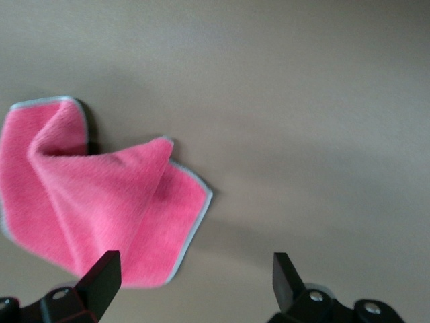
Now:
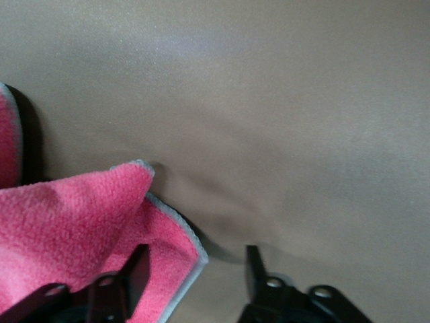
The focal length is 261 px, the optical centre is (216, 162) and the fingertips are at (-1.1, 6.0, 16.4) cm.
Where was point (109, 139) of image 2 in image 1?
[142, 125]
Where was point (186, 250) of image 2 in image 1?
[197, 194]
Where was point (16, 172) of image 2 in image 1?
[86, 151]
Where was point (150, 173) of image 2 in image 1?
[171, 144]
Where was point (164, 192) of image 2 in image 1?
[181, 157]
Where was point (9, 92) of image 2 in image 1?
[77, 101]
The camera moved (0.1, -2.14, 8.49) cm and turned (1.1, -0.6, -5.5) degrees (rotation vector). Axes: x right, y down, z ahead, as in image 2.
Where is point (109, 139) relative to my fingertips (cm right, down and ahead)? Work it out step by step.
In image 1: (142, 125)
Lens distortion: small
Corrected for the turn = (142, 125) rotated by (-1.1, 0.6, 5.5) degrees = (149, 123)
Parallax in x = 149 - 109 = 40 px
Pixels from centre = 149 - 216 = -67 px
Depth = (focal length · move right - pixels from centre · move ahead) / parallax = (261 · 0.1 - (-67) · 8.49) / 40 = (26.1 - (-568.83)) / 40 = 594.93 / 40 = 14.9 cm
Right of the camera = (x - centre x) · depth / focal length = (109 - 216) · 14.9 / 261 = -6.1 cm
Down from the camera = (y - centre y) · depth / focal length = (139 - 162) · 14.9 / 261 = -1.3 cm
From the fingertips = (right, down, depth) - fingertips = (-6.1, -1.3, 14.9) - (-1.1, 6.0, 16.4) = (-5.0, -7.3, -1.5) cm
Between the fingers? no
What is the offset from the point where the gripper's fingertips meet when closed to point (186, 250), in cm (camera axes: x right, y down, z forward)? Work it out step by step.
In image 1: (197, 194)
Lens distortion: small
Corrected for the turn = (197, 194) rotated by (-1.1, 0.6, 5.5) degrees = (196, 197)
Parallax in y = 197 - 250 = -53 px
Pixels from centre = 197 - 162 = 35 px
Depth = (focal length · move down - pixels from centre · move ahead) / parallax = (261 · (-2.14) - 35 · 8.49) / (-53) = (-558.54 - 297.15) / (-53) = -855.69 / (-53) = 16.1 cm
Right of the camera = (x - centre x) · depth / focal length = (186 - 216) · 16.1 / 261 = -1.9 cm
Down from the camera = (y - centre y) · depth / focal length = (250 - 162) · 16.1 / 261 = 5.4 cm
From the fingertips = (right, down, depth) - fingertips = (-1.9, 5.4, 16.1) - (-1.1, 6.0, 16.4) = (-0.8, -0.6, -0.3) cm
Between the fingers? yes
